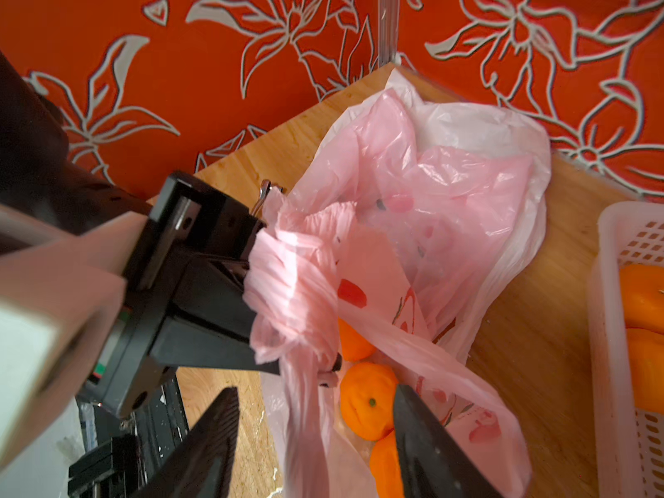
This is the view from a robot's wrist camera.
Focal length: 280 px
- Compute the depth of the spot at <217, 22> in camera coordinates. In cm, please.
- 50.8 centimeters.
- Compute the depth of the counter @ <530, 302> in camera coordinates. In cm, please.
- 39.2 centimeters.
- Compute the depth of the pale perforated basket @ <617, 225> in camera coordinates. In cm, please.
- 33.2 centimeters.
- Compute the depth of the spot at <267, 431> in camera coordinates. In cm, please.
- 35.5 centimeters.
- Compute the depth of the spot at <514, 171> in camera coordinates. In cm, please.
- 41.2 centimeters.
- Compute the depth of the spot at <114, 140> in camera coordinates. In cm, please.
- 53.2 centimeters.
